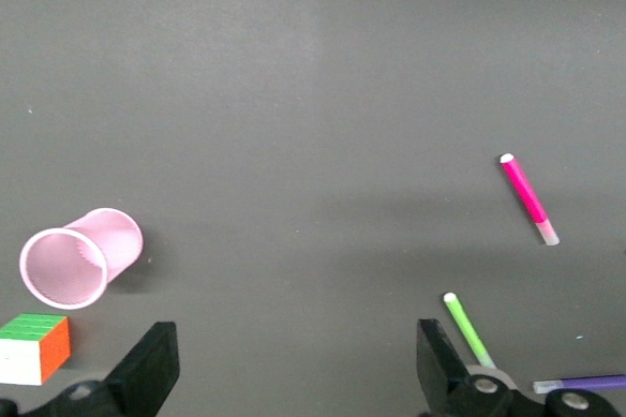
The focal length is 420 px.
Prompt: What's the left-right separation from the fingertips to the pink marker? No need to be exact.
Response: right by 258 millimeters

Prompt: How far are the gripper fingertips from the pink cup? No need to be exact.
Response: about 443 millimeters

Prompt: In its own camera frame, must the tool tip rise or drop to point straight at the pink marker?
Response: up

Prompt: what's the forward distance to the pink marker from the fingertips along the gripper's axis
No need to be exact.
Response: about 343 millimeters

